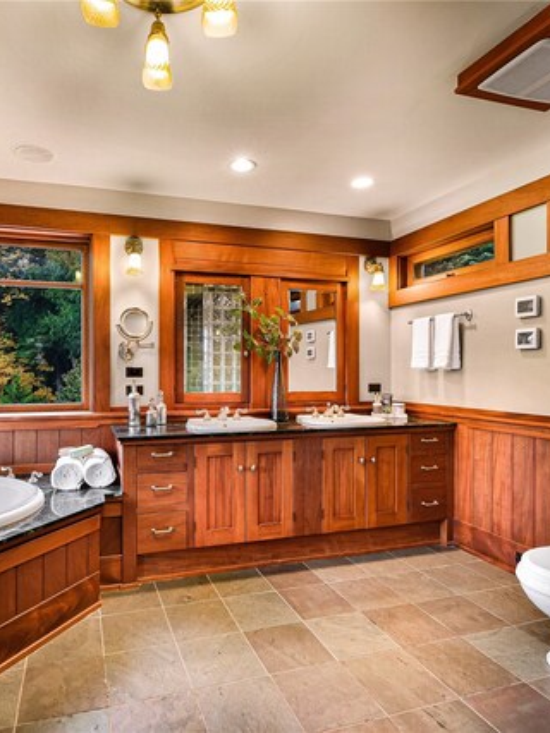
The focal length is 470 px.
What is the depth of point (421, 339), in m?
3.529
